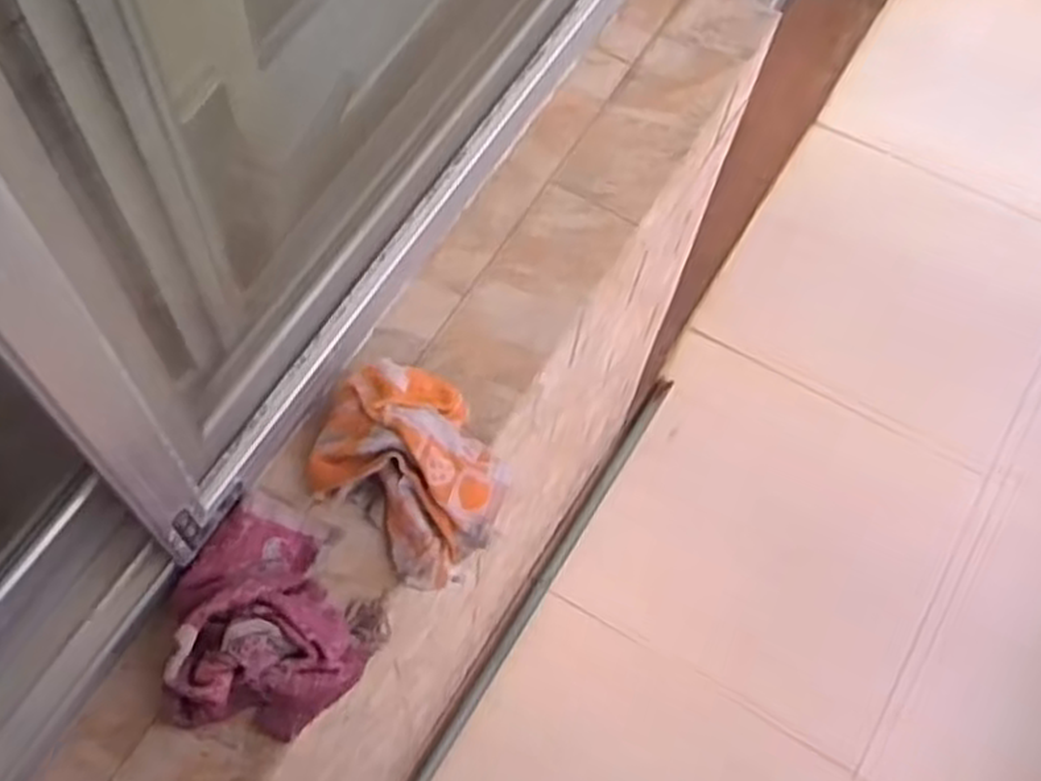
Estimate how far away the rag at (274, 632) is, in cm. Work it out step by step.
Edges: (315, 531), (173, 720)
Real size ≈ 16.5 cm
Apparent size = √((315 − 173)² + (720 − 531)²) = 236 px
Focal length ≈ 920 px
Distance from the camera = focal length × real size ÷ apparent size = 920 × 16.5 ÷ 236 = 64.3 cm
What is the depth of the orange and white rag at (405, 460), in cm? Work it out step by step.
Edges: (335, 391), (488, 543)
Real size ≈ 16.0 cm
Apparent size = √((488 − 335)² + (543 − 391)²) = 216 px
Distance from the camera = focal length × real size ÷ apparent size = 920 × 16.0 ÷ 216 = 68.1 cm
